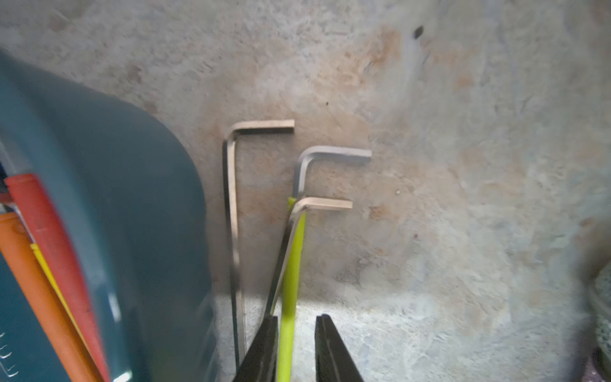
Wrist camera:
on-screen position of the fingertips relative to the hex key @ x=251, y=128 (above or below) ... below
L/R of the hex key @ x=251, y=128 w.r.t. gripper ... left
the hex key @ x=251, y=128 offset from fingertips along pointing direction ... 3.3 centimeters
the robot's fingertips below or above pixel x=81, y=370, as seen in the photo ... above
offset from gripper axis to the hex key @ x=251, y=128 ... left: 2.1 centimeters / up: 7.2 centimeters
